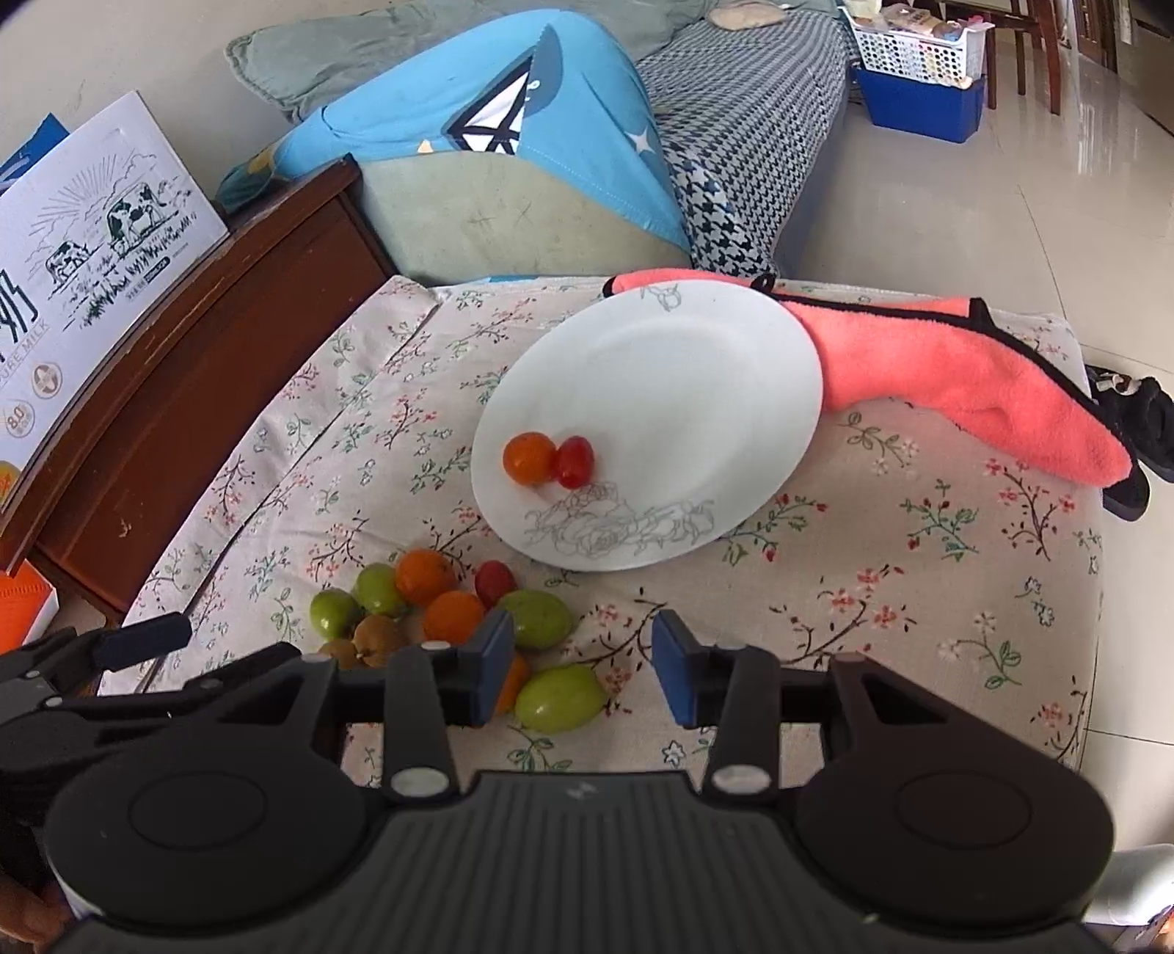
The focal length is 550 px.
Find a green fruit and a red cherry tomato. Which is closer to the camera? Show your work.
Green fruit: pixel (560, 700), depth ≈ 20.7 cm
Red cherry tomato: pixel (577, 459), depth ≈ 28.6 cm
Comparison: 20.7 < 28.6
Closer to the camera: green fruit
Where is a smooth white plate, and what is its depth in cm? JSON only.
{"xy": [690, 385], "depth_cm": 30.6}
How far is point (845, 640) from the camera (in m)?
0.202
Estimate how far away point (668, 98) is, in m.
0.613
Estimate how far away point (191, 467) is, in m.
0.392
